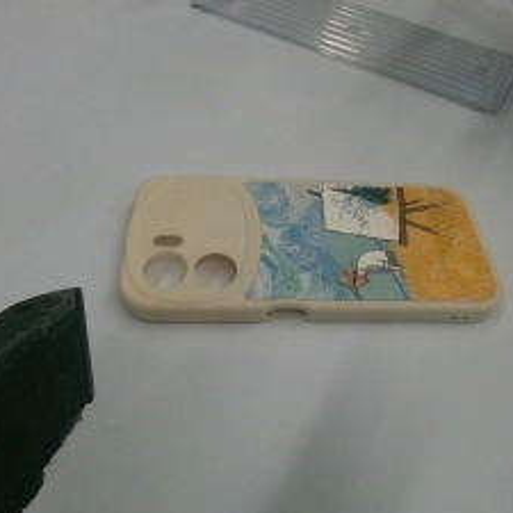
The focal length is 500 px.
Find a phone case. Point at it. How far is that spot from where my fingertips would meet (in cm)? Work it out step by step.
Where the fingertips would meet: pixel (329, 306), depth ≈ 11.4 cm
Phone case: pixel (251, 249), depth ≈ 22.9 cm
Forward = object depth - fingertip depth = 22.9 - 11.4 = 11.5 cm
Right of the fingertips ≈ -2.6 cm
Down from the fingertips ≈ -1.9 cm
Total distance = sqrt(forward^2 + right^2 + down^2) = sqrt(11.5^2 + (-2.6)^2 + (-1.9)^2) = 11.9 cm
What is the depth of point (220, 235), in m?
0.232
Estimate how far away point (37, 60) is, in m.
0.326
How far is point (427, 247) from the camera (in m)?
0.236
